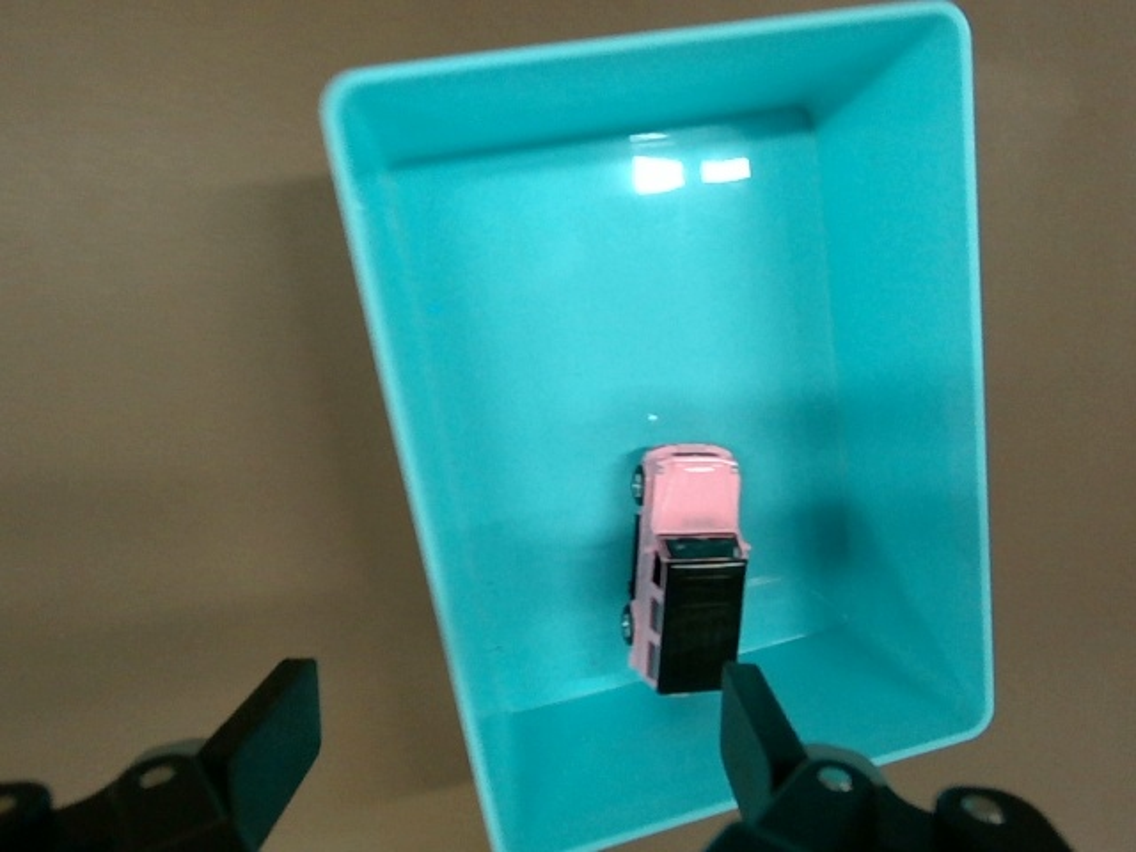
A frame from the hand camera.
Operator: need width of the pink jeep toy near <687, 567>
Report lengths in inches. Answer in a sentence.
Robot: The pink jeep toy near <687, 567> is roughly 2 inches across.
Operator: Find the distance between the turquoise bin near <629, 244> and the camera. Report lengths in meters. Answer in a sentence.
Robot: The z-distance from the camera to the turquoise bin near <629, 244> is 0.35 meters.
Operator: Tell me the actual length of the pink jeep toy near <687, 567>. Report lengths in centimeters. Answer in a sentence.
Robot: In real life, the pink jeep toy near <687, 567> is about 13 centimeters long.
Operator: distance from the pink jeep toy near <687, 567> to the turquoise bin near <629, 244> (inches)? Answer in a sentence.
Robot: The straight-line distance between the pink jeep toy near <687, 567> and the turquoise bin near <629, 244> is 7 inches.
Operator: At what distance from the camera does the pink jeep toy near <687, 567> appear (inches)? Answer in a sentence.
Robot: The camera is separated from the pink jeep toy near <687, 567> by 13 inches.
